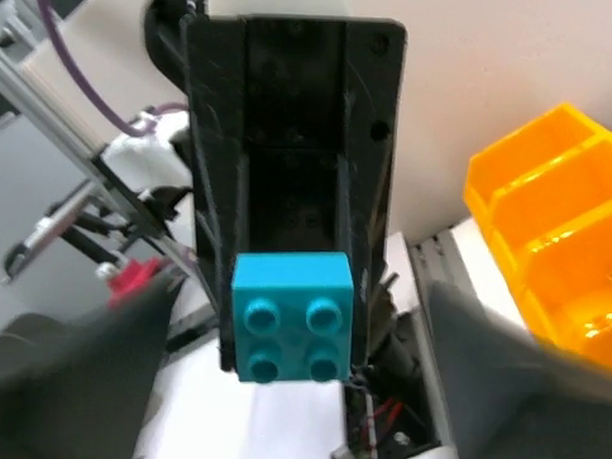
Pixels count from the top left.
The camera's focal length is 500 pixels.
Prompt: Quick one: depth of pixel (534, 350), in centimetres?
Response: 9.0 centimetres

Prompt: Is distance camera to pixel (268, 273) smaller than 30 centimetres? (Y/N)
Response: Y

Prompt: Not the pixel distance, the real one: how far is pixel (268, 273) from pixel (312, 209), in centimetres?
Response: 8.4 centimetres

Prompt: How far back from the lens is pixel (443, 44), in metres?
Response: 0.668 metres

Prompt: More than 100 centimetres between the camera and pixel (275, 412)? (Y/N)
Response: N

